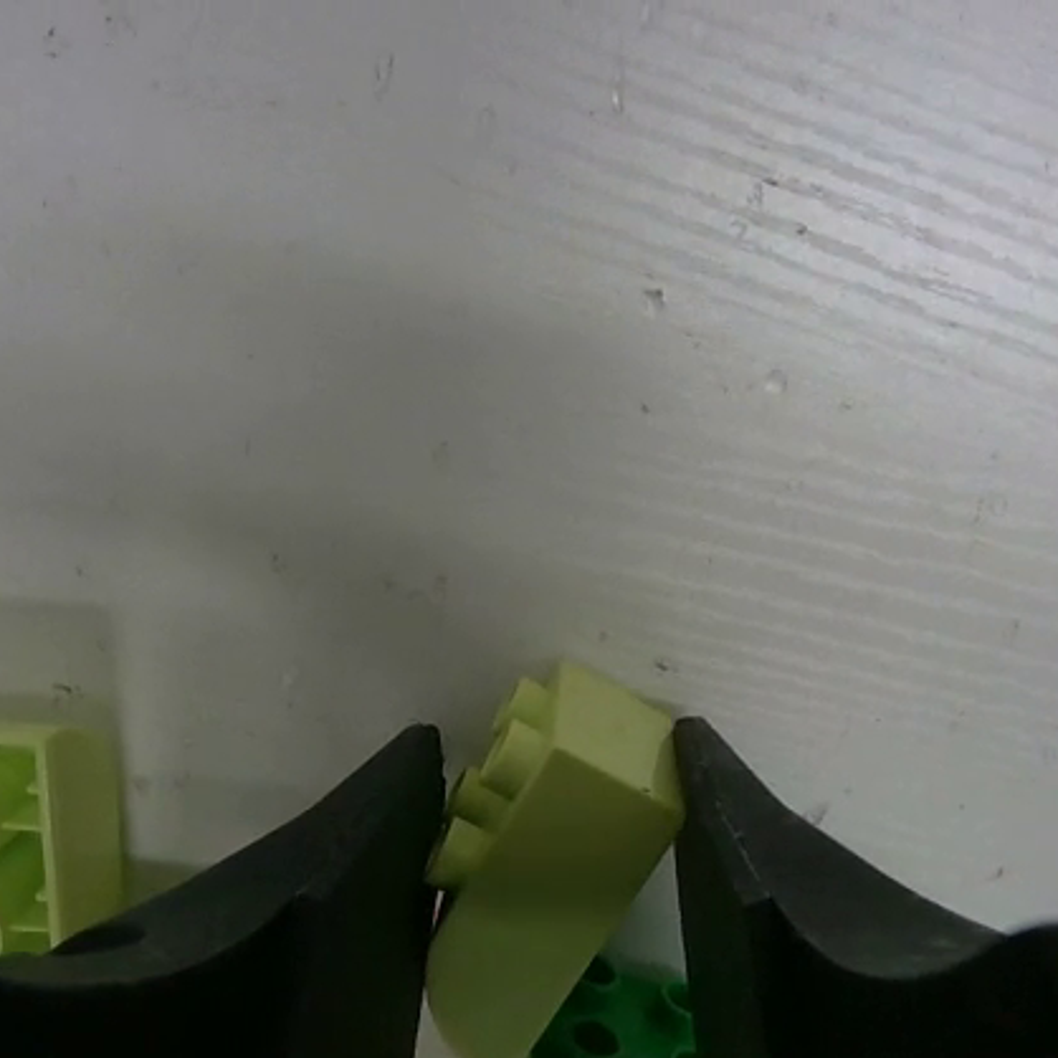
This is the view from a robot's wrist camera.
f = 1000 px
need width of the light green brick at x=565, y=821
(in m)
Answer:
0.024 m
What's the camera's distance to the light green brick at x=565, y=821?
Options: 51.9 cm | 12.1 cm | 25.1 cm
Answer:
12.1 cm
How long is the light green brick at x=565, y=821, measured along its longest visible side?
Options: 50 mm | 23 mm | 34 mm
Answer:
50 mm
